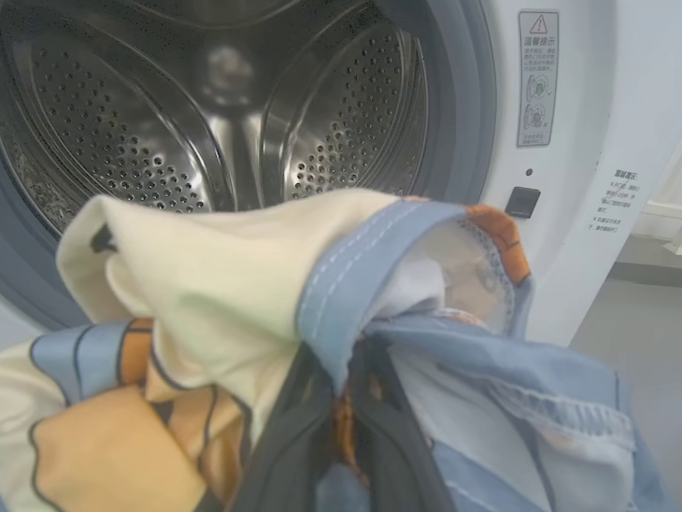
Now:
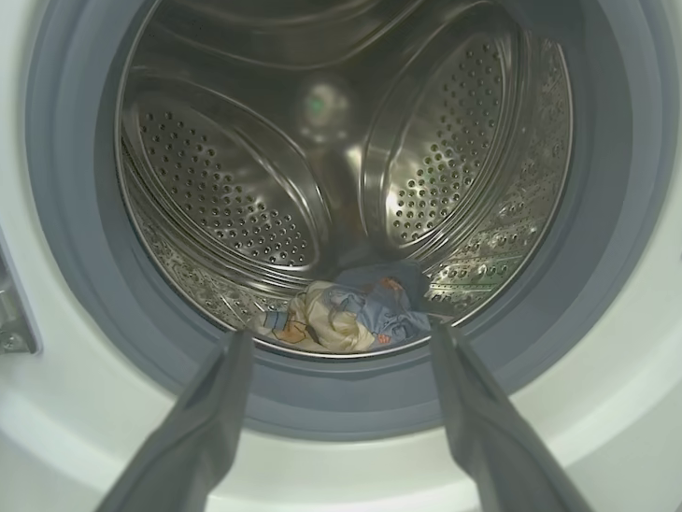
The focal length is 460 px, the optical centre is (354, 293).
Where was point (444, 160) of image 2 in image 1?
[344, 140]
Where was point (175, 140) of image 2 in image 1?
[70, 81]
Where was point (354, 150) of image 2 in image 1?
[254, 117]
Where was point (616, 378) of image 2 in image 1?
hidden
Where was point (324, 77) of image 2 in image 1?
[229, 40]
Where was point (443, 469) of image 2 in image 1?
hidden
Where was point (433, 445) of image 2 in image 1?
hidden
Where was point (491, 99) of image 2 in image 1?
[390, 88]
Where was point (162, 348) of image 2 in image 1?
[15, 266]
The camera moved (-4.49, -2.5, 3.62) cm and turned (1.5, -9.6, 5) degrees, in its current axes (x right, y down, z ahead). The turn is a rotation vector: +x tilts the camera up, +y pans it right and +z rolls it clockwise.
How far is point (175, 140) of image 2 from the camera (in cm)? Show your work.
In image 1: (70, 81)
Lens distortion: too large to triangulate
Depth by eye ≈ 53.9 cm
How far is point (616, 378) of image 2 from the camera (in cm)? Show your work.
In image 1: hidden, so can't triangulate
Depth by eye ≈ 32.8 cm
